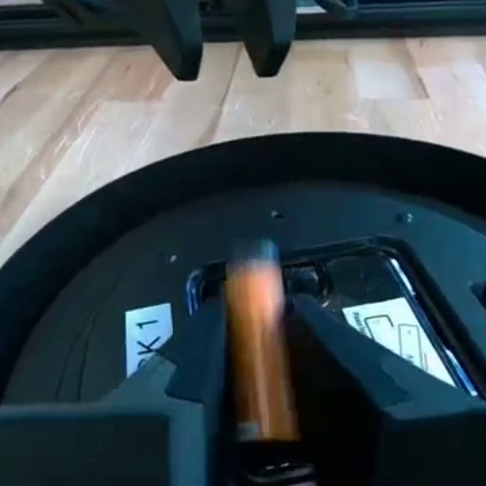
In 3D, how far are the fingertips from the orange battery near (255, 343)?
0.014 m.

